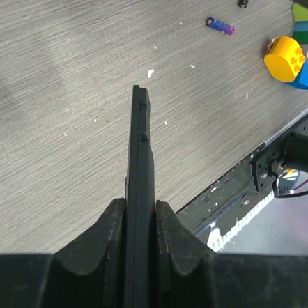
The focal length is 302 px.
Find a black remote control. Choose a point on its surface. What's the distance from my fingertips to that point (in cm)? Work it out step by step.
Where the fingertips would meet: pixel (137, 205), depth: about 14.9 cm
Black remote control: pixel (139, 139), depth: about 14.6 cm
Ahead = object depth - fingertip depth = 14.6 - 14.9 = -0.3 cm
Right of the fingertips: about 0.1 cm
Down from the fingertips: about -3.2 cm
Straight-line distance = sqrt(ahead^2 + right^2 + down^2) = sqrt((-0.3)^2 + 0.1^2 + (-3.2)^2) = 3.2 cm
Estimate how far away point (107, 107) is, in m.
0.312
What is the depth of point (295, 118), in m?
0.549
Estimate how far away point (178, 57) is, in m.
0.349
